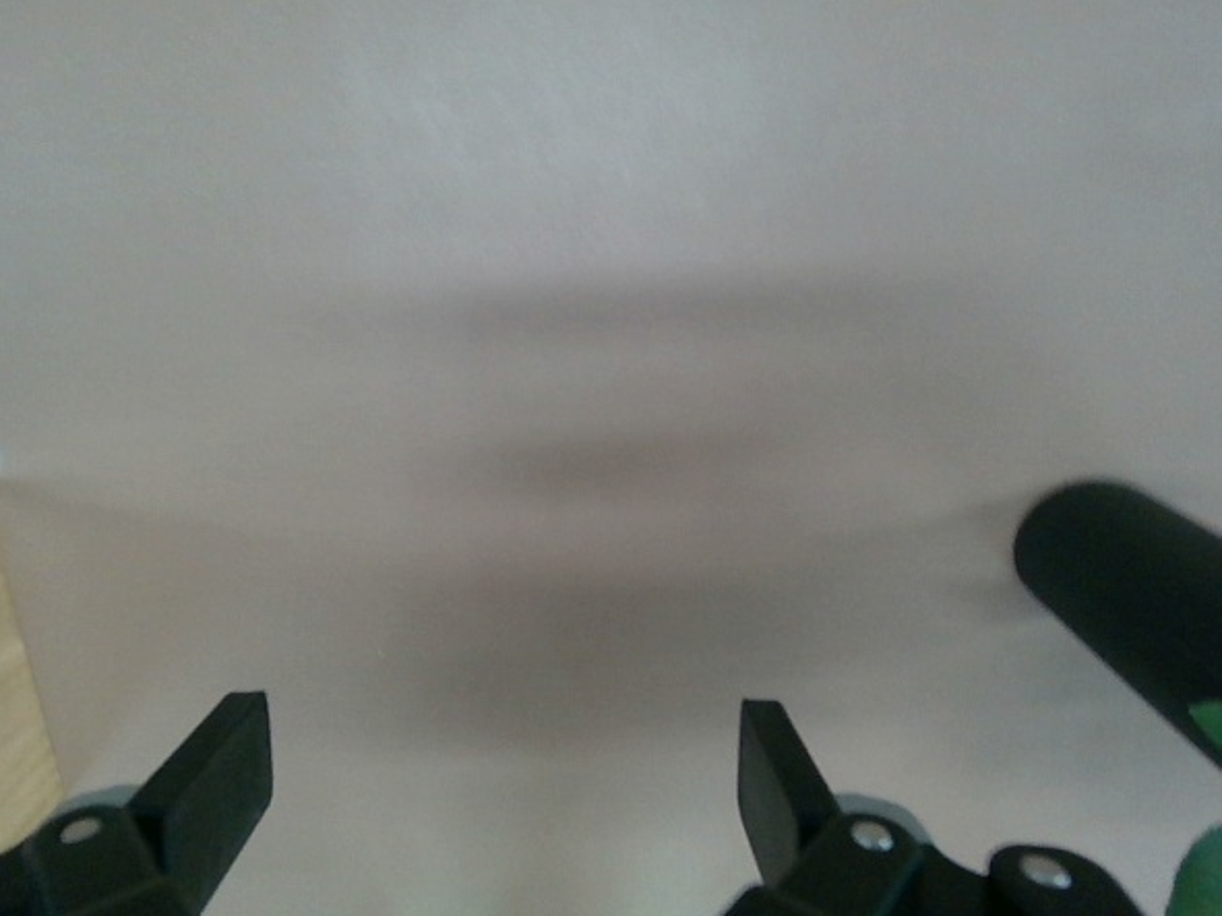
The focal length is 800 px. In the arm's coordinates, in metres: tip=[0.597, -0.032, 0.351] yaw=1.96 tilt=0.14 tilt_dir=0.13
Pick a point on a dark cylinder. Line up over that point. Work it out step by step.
Dark cylinder: pixel (1119, 598)
Going straight down, the gripper lands at: (562, 379)
Error right in the picture ≈ 0.307 m
Error up in the picture ≈ -0.104 m
Picture right, in the arm's axes = (cos(yaw), sin(yaw)) = (cos(1.96), sin(1.96)) = (-0.379, 0.925)
Picture up, in the arm's axes = (-sin(yaw), cos(yaw)) = (-0.925, -0.379)
Move = error right × picture right + error up × picture up = 0.307 × (-0.379, 0.925) + (-0.104) × (-0.925, -0.379) = (-0.020, 0.323) m
New position = tip + move = (0.597, -0.032) + (-0.020, 0.323) = (0.577, 0.291) m
Distance to move = √((-0.020)² + 0.323²) = 0.324 m
Lined up to begin with (within 0.02 m)? 0.324 ≥ 0.02, so no
